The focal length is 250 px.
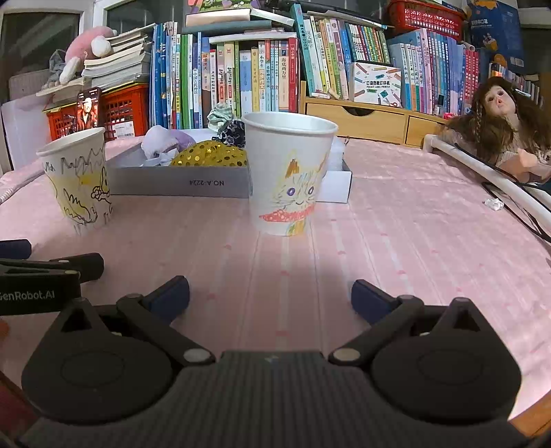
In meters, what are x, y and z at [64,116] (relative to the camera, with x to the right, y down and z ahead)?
(-0.586, -0.288, 0.500)

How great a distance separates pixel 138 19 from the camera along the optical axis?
2.084 ft

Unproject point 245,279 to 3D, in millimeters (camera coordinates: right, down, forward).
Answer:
(-18, 39, 163)

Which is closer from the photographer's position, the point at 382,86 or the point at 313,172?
the point at 313,172

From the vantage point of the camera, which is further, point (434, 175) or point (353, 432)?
point (434, 175)

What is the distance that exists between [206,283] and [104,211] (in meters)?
0.14

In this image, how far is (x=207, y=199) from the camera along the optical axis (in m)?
0.26

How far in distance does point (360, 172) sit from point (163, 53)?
501 millimetres

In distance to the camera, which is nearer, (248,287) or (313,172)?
(248,287)

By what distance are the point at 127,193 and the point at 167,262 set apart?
14.4 centimetres

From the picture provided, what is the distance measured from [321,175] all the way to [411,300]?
0.13 metres

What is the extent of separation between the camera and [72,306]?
0.07 m

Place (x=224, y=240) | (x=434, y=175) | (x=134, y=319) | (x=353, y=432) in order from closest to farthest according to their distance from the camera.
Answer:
1. (x=353, y=432)
2. (x=134, y=319)
3. (x=224, y=240)
4. (x=434, y=175)

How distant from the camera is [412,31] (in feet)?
1.44

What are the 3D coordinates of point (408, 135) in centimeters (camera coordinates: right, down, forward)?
(31.5, -19.5, 51.6)

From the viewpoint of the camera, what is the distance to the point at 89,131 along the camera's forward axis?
204mm

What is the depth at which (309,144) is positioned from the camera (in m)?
0.17

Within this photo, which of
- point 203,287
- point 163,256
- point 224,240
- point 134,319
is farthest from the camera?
point 224,240

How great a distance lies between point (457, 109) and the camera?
50.3 centimetres

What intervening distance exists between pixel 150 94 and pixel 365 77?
49.8cm

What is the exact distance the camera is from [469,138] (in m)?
0.34

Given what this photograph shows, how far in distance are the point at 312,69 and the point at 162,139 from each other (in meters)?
0.39

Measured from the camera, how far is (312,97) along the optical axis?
0.51 meters
